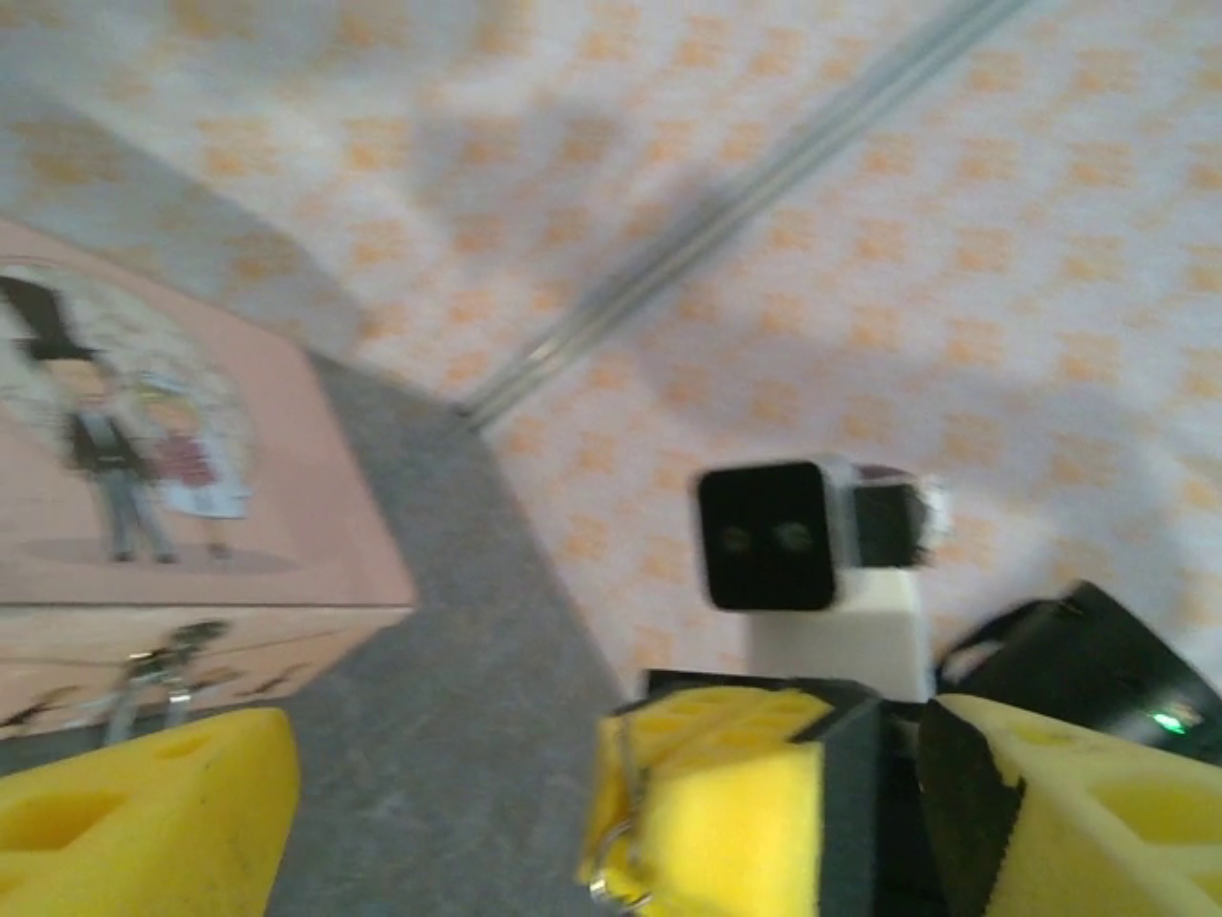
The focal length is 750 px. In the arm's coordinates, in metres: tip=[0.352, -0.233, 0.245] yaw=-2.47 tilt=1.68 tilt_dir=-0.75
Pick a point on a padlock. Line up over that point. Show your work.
Padlock: pixel (163, 665)
Where the gripper would land: below the image
Offset right in the image ≈ -0.035 m
Offset up in the image ≈ 0.149 m
Image right, in the arm's axes = (cos(yaw), sin(yaw)) = (cos(-2.47), sin(-2.47)) = (-0.783, -0.622)
Image up, in the arm's axes = (-sin(yaw), cos(yaw)) = (0.622, -0.783)
Move = offset right × image right + offset up × image up = -0.035 × (-0.783, -0.622) + 0.149 × (0.622, -0.783) = (0.120, -0.095) m
Goal = tip + move = (0.352, -0.233) + (0.120, -0.095) = (0.472, -0.328) m
Distance to move = √(0.120² + (-0.095)²) = 0.153 m
Lined up to begin with (within 0.02 m)? 0.153 ≥ 0.02, so no
